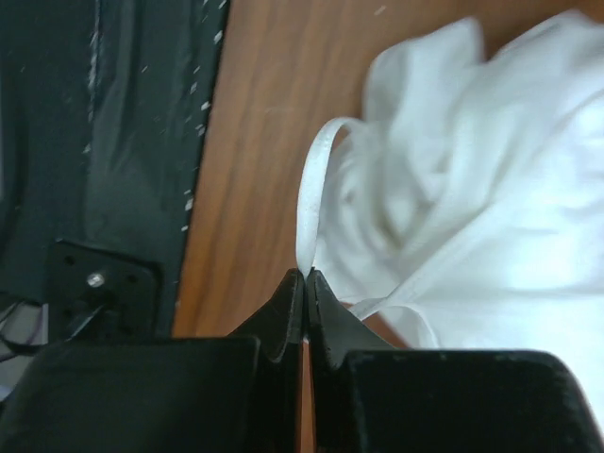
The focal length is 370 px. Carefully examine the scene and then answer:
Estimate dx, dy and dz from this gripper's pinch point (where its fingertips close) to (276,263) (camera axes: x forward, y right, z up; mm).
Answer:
(77, -18, -1)

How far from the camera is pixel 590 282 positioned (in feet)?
0.440

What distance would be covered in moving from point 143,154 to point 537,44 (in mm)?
194

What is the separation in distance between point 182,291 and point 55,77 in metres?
0.139

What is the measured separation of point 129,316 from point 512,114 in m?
0.238

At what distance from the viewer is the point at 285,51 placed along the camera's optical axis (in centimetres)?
18.4

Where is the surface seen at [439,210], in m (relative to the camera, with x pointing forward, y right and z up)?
(0.138, 0.048, 0.008)

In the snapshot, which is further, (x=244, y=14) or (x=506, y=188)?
(x=244, y=14)

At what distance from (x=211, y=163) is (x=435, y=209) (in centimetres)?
12.7

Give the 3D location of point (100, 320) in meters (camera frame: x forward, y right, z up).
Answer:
(0.242, -0.137, -0.058)

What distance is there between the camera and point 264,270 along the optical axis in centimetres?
22.9

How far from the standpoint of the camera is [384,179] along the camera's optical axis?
6.21 inches

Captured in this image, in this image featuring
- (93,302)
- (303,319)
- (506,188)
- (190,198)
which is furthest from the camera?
(93,302)

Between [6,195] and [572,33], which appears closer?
[572,33]

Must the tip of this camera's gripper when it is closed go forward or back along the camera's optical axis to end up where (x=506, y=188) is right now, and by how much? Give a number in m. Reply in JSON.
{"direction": "back", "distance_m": 0.019}

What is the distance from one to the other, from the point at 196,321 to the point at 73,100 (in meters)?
0.149

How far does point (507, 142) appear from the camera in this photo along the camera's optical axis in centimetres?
13.1

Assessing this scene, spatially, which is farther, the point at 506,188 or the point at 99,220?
the point at 99,220

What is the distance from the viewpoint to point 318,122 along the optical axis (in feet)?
0.639

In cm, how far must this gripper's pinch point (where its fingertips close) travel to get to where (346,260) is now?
4.2

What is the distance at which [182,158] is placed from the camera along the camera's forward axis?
0.206m

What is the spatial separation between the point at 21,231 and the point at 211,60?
16.1cm

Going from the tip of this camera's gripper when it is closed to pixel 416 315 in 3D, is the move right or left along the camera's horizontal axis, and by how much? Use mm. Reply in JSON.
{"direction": "right", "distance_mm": 45}

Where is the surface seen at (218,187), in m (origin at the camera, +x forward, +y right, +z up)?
(0.213, -0.052, 0.026)

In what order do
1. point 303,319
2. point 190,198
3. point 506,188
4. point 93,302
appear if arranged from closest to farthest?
1. point 303,319
2. point 506,188
3. point 190,198
4. point 93,302

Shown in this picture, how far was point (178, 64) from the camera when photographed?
18.8cm

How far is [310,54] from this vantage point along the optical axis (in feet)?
0.602
